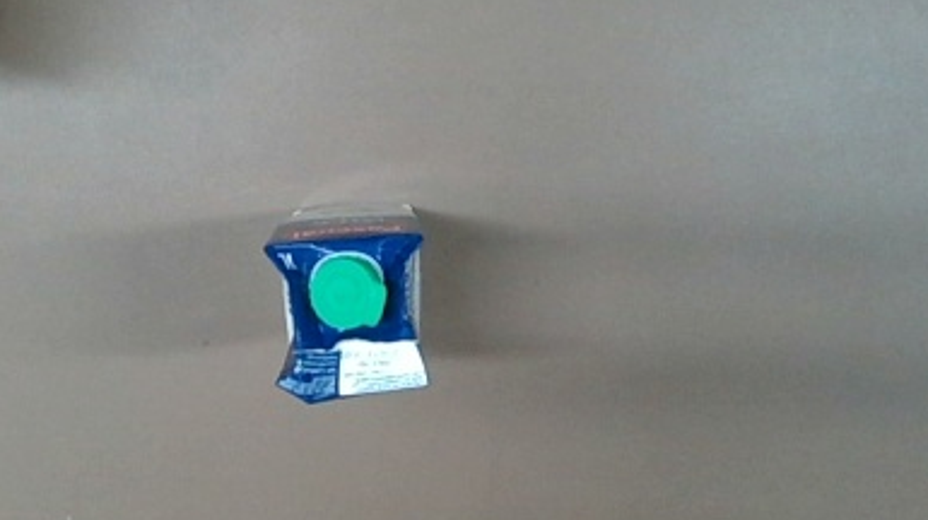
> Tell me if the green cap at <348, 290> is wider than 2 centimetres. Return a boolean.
True
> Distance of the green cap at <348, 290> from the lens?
Roughly 0.402 metres.
